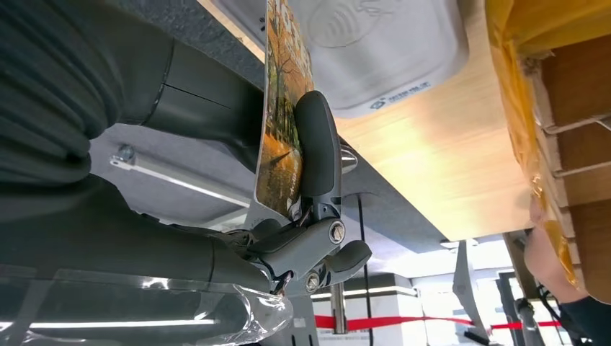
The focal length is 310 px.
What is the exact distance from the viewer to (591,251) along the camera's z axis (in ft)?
0.64

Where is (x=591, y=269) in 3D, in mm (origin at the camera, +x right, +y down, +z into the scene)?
(180, 58, 193)

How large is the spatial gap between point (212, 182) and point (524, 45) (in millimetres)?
2050

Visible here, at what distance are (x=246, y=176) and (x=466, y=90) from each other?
1872mm

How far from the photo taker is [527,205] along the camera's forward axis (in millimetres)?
413

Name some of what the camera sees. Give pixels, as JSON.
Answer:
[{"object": "card reader", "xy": [375, 50]}, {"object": "ID card", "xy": [282, 109]}]

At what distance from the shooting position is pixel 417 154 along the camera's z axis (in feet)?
0.98

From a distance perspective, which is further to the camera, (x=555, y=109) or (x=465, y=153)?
(x=465, y=153)

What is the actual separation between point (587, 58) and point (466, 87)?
9.2 cm

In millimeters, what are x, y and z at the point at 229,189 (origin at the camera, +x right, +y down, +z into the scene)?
(-516, 89, 2133)

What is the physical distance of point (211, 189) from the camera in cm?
203.6

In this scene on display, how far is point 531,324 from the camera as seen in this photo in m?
1.55

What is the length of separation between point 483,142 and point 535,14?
0.597 feet

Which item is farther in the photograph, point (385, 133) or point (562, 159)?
point (385, 133)

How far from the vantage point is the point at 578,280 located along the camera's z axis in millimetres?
190

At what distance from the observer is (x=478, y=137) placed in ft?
0.90

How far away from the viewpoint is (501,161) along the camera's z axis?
31.1 cm
